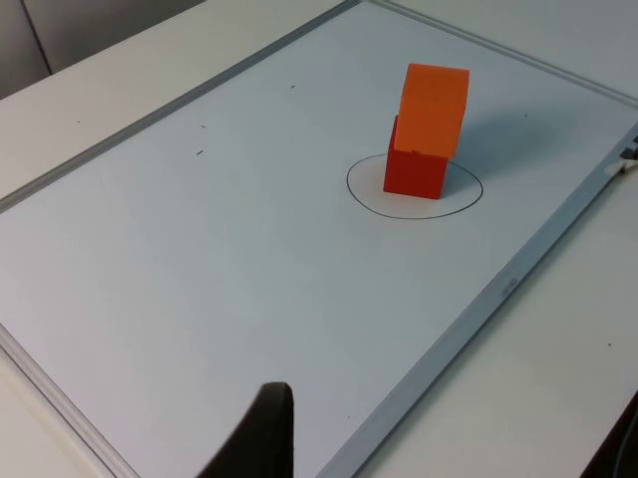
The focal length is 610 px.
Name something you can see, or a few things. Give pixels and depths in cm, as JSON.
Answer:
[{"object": "red cube", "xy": [414, 173], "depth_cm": 51.4}]

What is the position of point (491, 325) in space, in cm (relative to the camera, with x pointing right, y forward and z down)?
(12.6, 45.6, 5.6)

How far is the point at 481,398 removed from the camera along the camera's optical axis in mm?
418

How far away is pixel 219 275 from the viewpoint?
19.16 inches

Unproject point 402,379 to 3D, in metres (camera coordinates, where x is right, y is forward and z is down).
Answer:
(0.055, 0.424, 0.090)

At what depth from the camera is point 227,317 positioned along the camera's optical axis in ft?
1.511

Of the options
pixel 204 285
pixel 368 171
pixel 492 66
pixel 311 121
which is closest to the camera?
pixel 204 285

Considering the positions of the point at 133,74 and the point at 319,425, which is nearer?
the point at 319,425

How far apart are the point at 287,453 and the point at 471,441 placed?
339mm

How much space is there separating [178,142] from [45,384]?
26.8 centimetres

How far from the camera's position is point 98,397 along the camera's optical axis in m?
0.419

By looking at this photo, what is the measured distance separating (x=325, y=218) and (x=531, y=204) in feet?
0.588

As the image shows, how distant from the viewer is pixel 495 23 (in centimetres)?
74.4

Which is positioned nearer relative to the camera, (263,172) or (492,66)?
(263,172)

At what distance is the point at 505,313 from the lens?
0.463 m

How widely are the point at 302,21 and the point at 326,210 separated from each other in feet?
1.123

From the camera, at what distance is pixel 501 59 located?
68.4cm

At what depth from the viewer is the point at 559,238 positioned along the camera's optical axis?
1.680 ft
